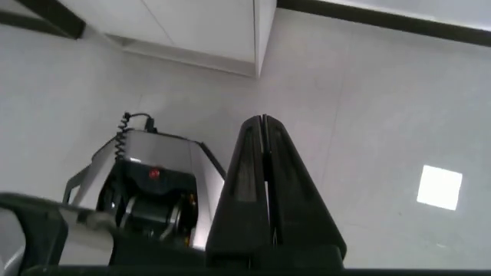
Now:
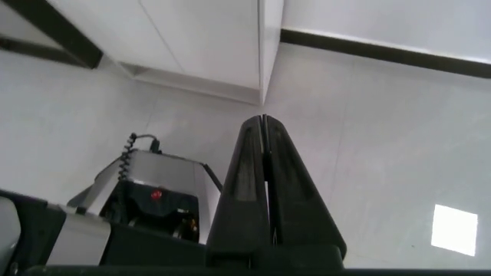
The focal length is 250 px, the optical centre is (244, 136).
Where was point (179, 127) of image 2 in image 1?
[174, 101]
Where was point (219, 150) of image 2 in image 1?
[215, 124]
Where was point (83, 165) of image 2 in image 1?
[78, 141]
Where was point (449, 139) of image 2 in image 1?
[443, 110]
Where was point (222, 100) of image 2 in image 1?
[217, 72]
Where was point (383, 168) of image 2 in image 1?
[377, 139]
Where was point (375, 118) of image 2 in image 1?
[372, 89]
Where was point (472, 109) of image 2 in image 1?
[469, 79]
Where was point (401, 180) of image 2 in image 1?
[393, 151]
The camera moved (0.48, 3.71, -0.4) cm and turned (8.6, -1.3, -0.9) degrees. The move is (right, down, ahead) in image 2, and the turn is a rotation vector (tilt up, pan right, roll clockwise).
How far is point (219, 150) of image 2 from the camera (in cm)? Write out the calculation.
Match in image 1: (215, 124)
Lens distortion: small
Corrected for the turn = (215, 124) rotated by (-8.6, 1.3, 0.9) degrees = (221, 161)
Shift in y = 161 - 150 = 11 px
Pixels from centre = 161 - 136 = 25 px
Depth = (focal length * move down - pixels from centre * move ahead) / shift = (250 * 3.71 - 25 * (-0.4)) / 11 = (927.5 - (-10)) / 11 = 937.5 / 11 = 85.2 cm
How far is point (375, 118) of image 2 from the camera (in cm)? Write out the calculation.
Match in image 1: (372, 89)
Lens distortion: small
Corrected for the turn = (372, 89) rotated by (-8.6, 1.3, 0.9) degrees = (378, 129)
Shift in y = 129 - 118 = 11 px
Pixels from centre = 129 - 136 = -7 px
Depth = (focal length * move down - pixels from centre * move ahead) / shift = (250 * 3.71 - (-7) * (-0.4)) / 11 = (927.5 - 2.8) / 11 = 924.7 / 11 = 84.1 cm
